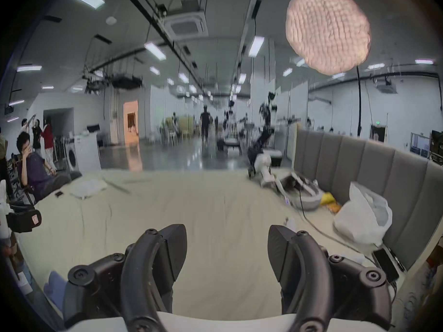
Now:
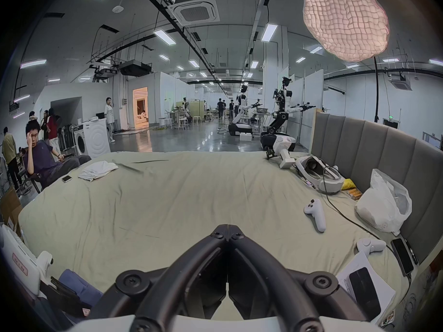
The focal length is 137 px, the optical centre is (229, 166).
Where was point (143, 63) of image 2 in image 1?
[134, 76]
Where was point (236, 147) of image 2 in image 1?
[224, 162]
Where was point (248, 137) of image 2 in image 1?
[236, 153]
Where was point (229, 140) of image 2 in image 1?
[217, 155]
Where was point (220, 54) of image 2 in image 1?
[209, 68]
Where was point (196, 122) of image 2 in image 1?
[186, 137]
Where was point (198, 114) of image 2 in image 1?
[187, 129]
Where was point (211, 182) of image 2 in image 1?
[193, 203]
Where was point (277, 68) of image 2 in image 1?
[264, 81]
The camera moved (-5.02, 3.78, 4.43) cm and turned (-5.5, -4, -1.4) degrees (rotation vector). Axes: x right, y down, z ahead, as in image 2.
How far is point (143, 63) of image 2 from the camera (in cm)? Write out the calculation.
In image 1: (134, 76)
Lens distortion: too large to triangulate
Depth ≈ 446.8 cm
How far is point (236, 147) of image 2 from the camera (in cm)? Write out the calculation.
In image 1: (224, 162)
Lens distortion: small
Corrected for the turn = (224, 162) rotated by (5.5, 4, 1.4) degrees = (234, 149)
Shift in x = 234 − 236 = -2 px, too small to triangulate
Depth ≈ 292.9 cm
